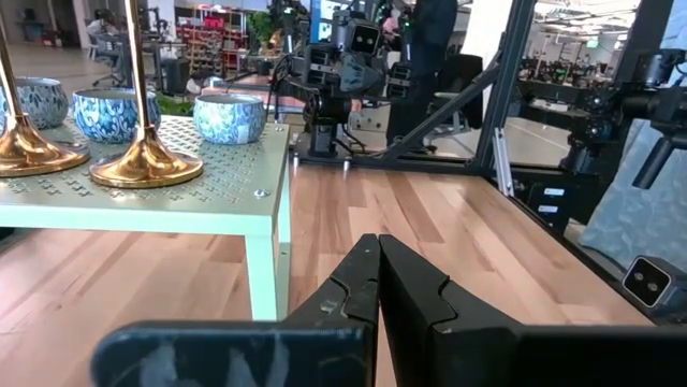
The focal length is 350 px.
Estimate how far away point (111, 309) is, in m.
0.313
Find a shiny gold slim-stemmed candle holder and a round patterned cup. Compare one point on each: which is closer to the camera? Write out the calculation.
Shiny gold slim-stemmed candle holder: at (151, 167), depth ≈ 20.5 cm
Round patterned cup: at (230, 117), depth ≈ 28.6 cm
Compare the depths: 20.5 < 28.6
Answer: shiny gold slim-stemmed candle holder
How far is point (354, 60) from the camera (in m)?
0.549
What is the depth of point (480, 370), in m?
0.042
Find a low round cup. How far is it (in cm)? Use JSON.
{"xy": [41, 95], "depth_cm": 28.4}
